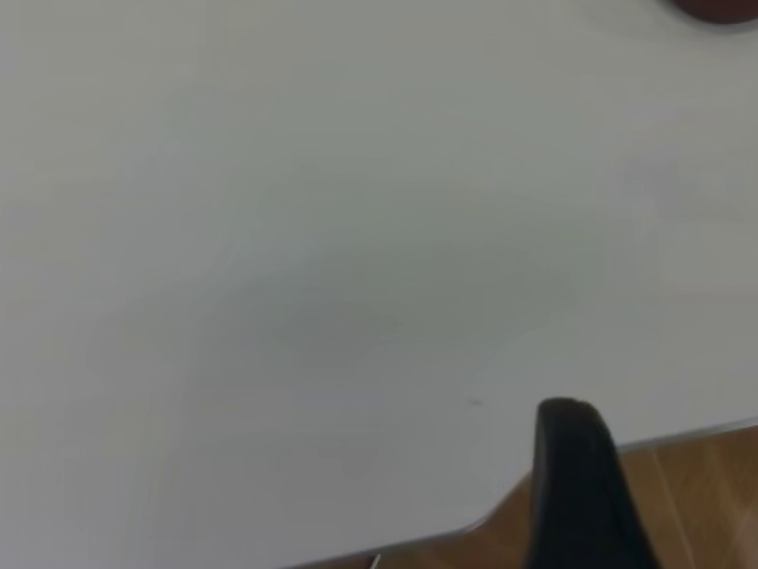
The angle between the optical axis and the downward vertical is 23 deg.
